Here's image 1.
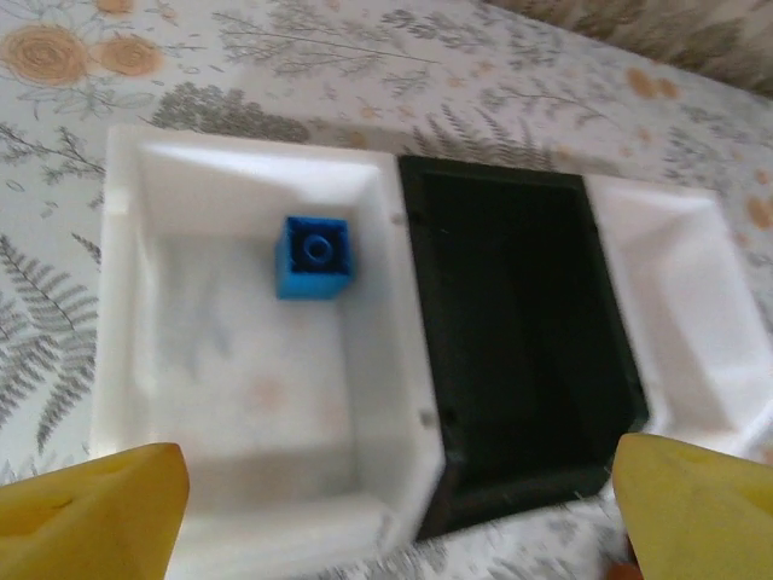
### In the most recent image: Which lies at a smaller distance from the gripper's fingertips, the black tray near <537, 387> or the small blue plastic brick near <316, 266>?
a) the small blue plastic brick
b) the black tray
a)

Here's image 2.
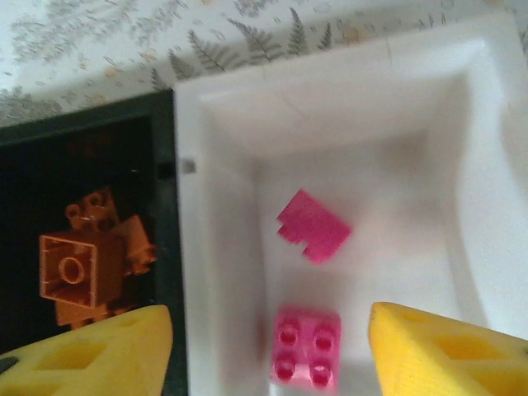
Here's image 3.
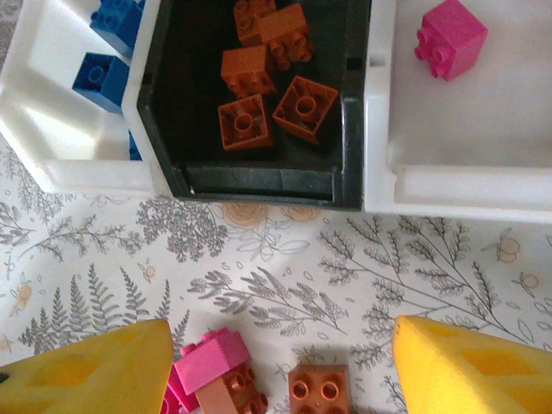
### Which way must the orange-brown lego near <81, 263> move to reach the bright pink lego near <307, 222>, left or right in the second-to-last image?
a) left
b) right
b)

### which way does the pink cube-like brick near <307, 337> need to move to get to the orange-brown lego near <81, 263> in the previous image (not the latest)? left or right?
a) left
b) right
a)

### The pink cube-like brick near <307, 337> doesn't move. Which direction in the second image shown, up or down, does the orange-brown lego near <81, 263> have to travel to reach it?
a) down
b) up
a)

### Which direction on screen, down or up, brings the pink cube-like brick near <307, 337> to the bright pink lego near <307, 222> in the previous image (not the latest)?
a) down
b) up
b)

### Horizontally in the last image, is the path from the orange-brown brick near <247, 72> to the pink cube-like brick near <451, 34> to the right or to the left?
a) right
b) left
a)

